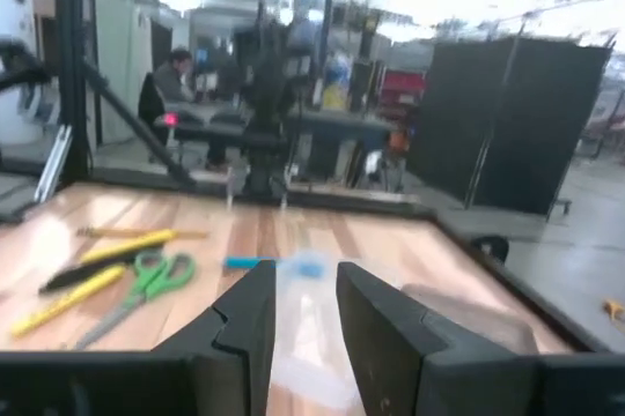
1. Which side of the gripper, left or right, faces away from the green-handled scissors in the camera image?
right
2. Would you disagree or agree with calling it a mistake to say the green-handled scissors is right of the gripper from the camera's view?
agree
